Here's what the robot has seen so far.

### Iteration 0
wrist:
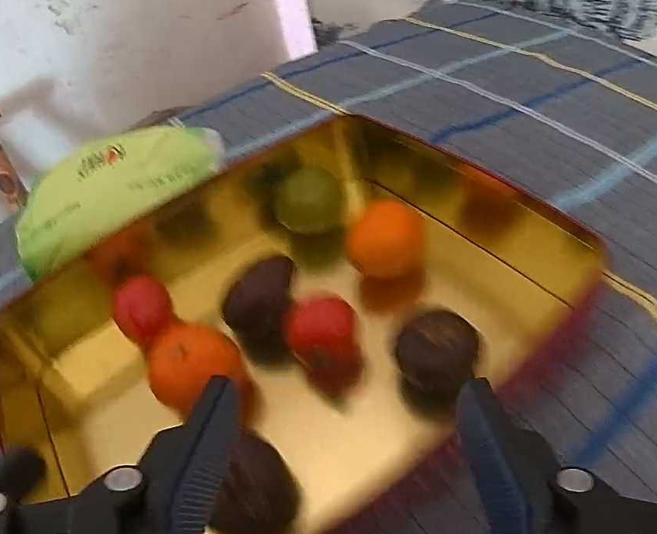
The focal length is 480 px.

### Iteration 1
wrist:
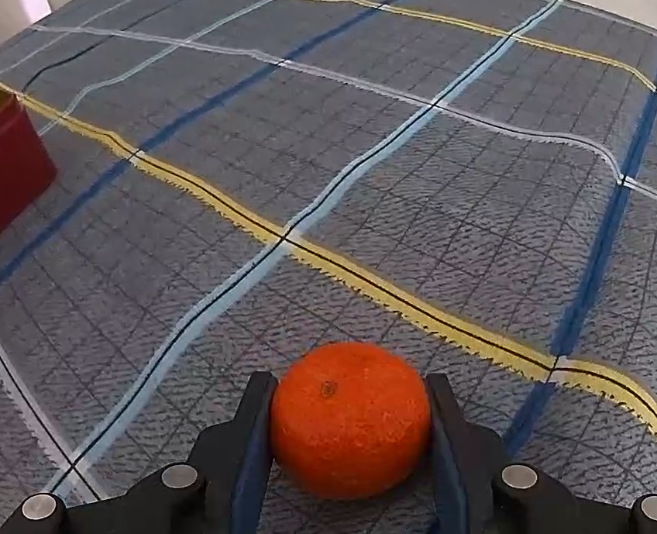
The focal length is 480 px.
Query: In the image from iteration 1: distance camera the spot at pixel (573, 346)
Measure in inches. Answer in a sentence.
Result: From the lens, the spot at pixel (573, 346) is about 5 inches away.
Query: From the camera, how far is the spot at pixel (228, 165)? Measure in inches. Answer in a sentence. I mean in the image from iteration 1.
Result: The spot at pixel (228, 165) is at a depth of 8 inches.
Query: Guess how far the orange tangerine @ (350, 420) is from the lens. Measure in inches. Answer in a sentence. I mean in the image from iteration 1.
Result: Along the camera's viewing axis, the orange tangerine @ (350, 420) is 4 inches out.
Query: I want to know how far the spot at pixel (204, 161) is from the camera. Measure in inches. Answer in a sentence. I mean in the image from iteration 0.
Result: Looking through the camera, the spot at pixel (204, 161) is about 10 inches away.
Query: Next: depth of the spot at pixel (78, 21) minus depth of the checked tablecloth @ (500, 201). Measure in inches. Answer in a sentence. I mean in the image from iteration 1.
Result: With the checked tablecloth @ (500, 201) set to zero depth, the spot at pixel (78, 21) sits at 10 inches.
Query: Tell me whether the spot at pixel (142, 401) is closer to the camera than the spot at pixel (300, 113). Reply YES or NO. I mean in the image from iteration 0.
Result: YES.
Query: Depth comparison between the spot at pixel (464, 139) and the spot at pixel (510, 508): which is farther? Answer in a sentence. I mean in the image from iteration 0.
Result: Of the spot at pixel (464, 139) and the spot at pixel (510, 508), the more remote from the camera is the spot at pixel (464, 139).
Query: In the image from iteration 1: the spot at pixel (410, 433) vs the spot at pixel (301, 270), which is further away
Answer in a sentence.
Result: Between the spot at pixel (410, 433) and the spot at pixel (301, 270), the more distant from the lens is the spot at pixel (301, 270).
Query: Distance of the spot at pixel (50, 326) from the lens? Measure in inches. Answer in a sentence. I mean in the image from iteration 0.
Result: As far as I can tell, the spot at pixel (50, 326) is 9 inches from the camera.
